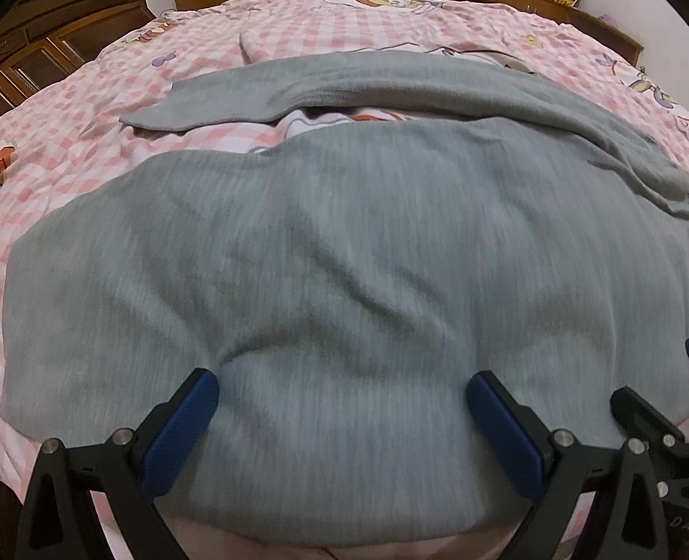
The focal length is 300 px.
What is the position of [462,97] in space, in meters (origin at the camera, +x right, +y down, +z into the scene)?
(0.075, -0.116, 0.155)

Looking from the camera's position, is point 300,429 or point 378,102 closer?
point 300,429

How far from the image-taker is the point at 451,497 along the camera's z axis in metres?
0.076

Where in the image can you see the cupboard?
[26,49]

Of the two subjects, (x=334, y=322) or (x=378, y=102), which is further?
(x=378, y=102)

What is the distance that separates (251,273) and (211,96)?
26.1 cm

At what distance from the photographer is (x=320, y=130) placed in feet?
0.451

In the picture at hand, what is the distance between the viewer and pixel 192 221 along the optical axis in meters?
0.114

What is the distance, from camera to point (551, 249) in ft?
0.364

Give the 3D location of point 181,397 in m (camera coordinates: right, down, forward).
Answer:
(-0.051, 0.037, 0.080)

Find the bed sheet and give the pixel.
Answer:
(60, 113)

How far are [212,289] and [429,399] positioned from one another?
86mm

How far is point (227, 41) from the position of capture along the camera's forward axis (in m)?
0.324

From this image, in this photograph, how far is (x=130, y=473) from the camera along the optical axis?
0.047 meters

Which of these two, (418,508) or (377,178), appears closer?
(418,508)

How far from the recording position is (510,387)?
96 millimetres

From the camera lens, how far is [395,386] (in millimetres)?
95

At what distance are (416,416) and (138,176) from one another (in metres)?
0.164

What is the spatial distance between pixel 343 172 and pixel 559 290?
10.7 cm
